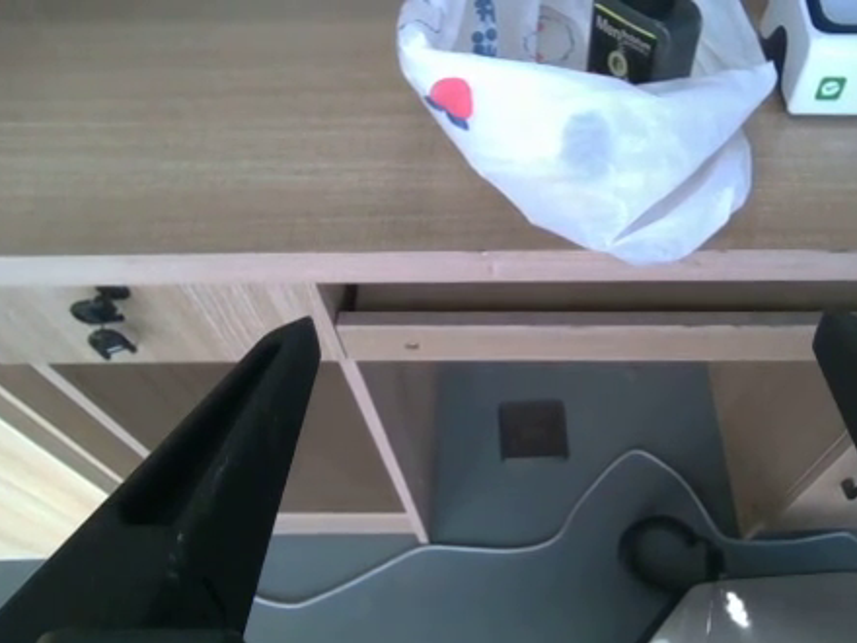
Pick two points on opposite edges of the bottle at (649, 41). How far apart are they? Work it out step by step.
Actual span ~ 6.6 cm
Opposite edges: (591, 41), (698, 41)
Span in pixels = 698 - 591 = 107 px
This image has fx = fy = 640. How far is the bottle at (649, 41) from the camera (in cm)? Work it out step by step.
Depth = focal length * actual span / span in pixels = 640 * 6.6 / 107 = 39.5 cm
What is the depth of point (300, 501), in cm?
96.1
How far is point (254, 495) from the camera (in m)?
0.101
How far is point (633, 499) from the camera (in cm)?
105.7
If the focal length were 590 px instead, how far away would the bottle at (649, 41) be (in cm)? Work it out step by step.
Depth = focal length * actual span / span in pixels = 590 * 6.6 / 107 = 36.4 cm
